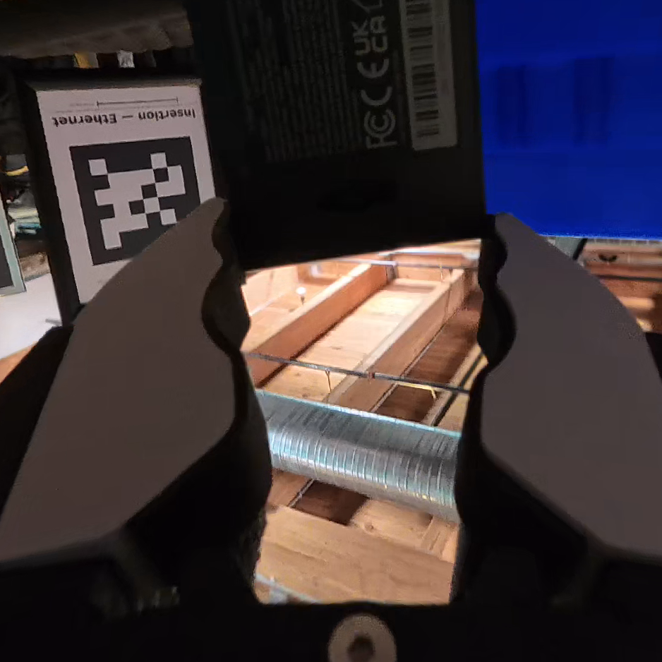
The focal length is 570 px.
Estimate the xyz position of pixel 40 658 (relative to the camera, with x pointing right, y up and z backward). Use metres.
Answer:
(-0.025, -0.028, -0.057)

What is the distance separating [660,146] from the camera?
144 millimetres

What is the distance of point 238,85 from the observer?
0.327 ft

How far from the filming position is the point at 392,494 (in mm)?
3007

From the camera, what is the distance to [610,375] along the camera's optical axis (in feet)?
0.266

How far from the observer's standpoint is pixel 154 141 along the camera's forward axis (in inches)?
28.85

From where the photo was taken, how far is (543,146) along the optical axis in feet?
0.523

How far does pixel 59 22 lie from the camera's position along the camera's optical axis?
227mm

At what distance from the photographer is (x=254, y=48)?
3.80 inches

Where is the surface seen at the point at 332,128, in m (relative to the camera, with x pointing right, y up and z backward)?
(0.001, 0.040, -0.105)

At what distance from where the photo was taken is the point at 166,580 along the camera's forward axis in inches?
2.84

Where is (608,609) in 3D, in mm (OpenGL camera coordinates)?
(29, -28, -62)
